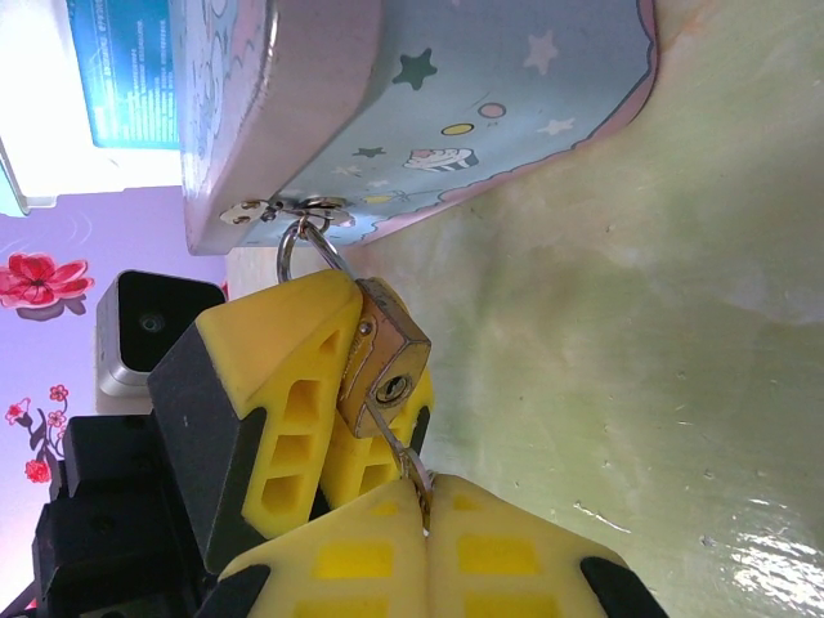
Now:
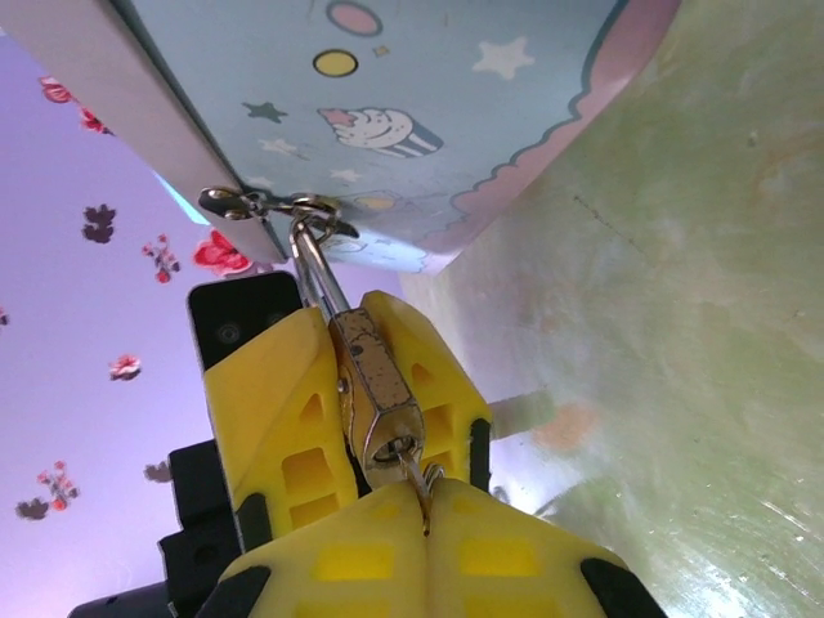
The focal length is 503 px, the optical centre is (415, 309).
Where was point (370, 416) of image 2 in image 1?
moved
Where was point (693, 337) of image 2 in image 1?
[522, 288]
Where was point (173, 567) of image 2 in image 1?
moved
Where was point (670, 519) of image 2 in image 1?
hidden
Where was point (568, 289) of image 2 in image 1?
[410, 282]
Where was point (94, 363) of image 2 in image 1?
out of view
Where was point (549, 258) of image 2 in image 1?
[394, 256]
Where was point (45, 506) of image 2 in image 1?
out of view
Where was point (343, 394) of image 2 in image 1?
moved
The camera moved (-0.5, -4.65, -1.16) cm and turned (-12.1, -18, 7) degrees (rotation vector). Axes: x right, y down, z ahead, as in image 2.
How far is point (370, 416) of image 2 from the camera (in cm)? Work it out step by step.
In image 1: it moved, so can't triangulate
Depth ≈ 8.6 cm
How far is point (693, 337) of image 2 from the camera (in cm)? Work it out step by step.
In image 1: (522, 288)
Lens distortion: small
With the camera's turn undone = (522, 288) rotated by (12.1, 18, -7) degrees = (702, 142)
Shift in y = 142 − 337 = -195 px
Pixels from centre = 142 − 309 = -167 px
Depth = (focal length × move down − pixels from centre × move ahead) / shift = (503 × (-4.65) − (-167) × (-1.16)) / (-195) = (-2338.95 − 193.72) / (-195) = -2532.67 / (-195) = 13.0 cm
